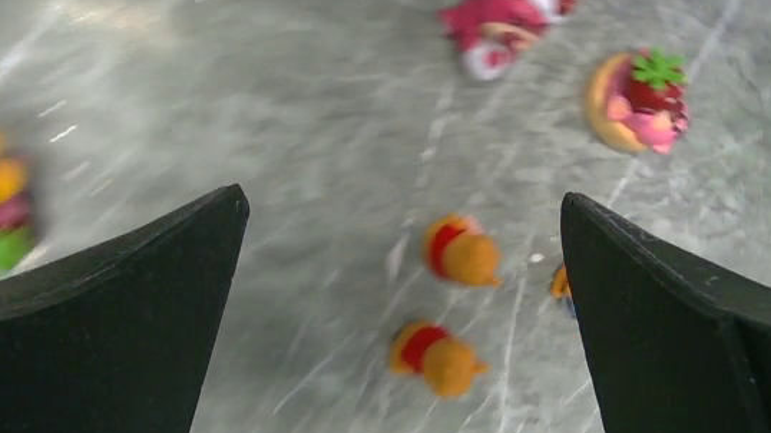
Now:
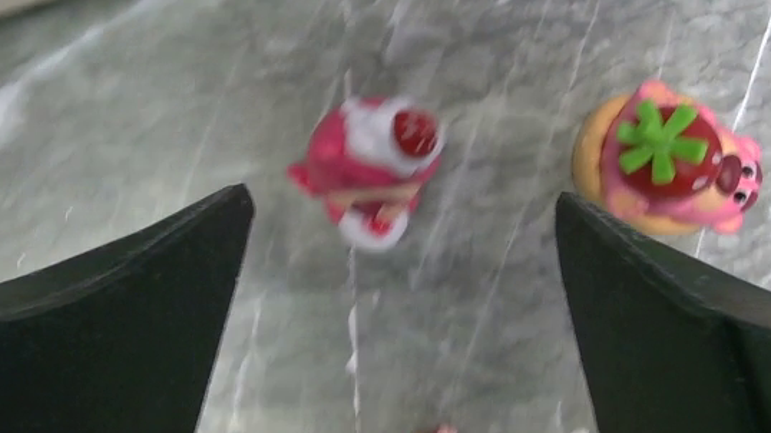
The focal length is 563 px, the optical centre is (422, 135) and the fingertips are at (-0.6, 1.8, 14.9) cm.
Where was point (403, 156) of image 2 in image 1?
[554, 11]
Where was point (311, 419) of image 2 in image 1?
[393, 179]
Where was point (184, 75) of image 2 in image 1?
out of view
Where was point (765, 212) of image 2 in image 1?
[670, 164]
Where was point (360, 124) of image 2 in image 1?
out of view
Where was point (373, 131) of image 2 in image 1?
out of view
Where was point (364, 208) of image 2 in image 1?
[501, 41]
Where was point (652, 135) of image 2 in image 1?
[655, 64]
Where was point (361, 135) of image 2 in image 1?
out of view
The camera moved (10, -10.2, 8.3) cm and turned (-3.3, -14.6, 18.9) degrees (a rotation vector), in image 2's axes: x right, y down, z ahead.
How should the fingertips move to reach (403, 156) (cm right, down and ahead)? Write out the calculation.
In image 1: (554, 11)
Lens distortion: small
Without the rotation = (554, 11) rotated by (3.3, 14.6, -18.9) degrees = (659, -101)
Disparity in y = -101 - 156 = -257 px
Pixels from centre = -101 - 135 = -236 px
Depth = (focal length · move down - pixels from centre · move ahead) / disparity = (563 · (-10.2) - (-236) · 8.3) / (-257) = (-5742.6 - (-1958.8)) / (-257) = -3783.8 / (-257) = 14.7 cm
Right of the camera = (x - centre x) · depth / focal length = (403 - 422) · 14.7 / 563 = -0.5 cm
Down from the camera = (y - centre y) · depth / focal length = (156 - 135) · 14.7 / 563 = 0.5 cm
From the fingertips = (right, down, depth) - fingertips = (-0.5, 0.5, 14.7) - (-0.6, 1.8, 14.9) = (0.1, -1.3, -0.2) cm
Between the fingers? maybe
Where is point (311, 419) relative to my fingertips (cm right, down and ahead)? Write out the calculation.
In image 1: (393, 179)
Lens distortion: small
Without the rotation = (393, 179) rotated by (3.3, 14.6, -18.9) degrees = (546, 131)
Disparity in y = 131 - 419 = -288 px
Pixels from centre = 131 - 135 = -4 px
Depth = (focal length · move down - pixels from centre · move ahead) / disparity = (563 · (-10.2) - (-4) · 8.3) / (-288) = (-5742.6 - (-33.2)) / (-288) = -5709.4 / (-288) = 19.8 cm
Right of the camera = (x - centre x) · depth / focal length = (311 - 422) · 19.8 / 563 = -3.9 cm
Down from the camera = (y - centre y) · depth / focal length = (419 - 135) · 19.8 / 563 = 10.0 cm
From the fingertips = (right, down, depth) - fingertips = (-3.9, 10.0, 19.8) - (-0.6, 1.8, 14.9) = (-3.3, 8.2, 4.9) cm
Between the fingers? no
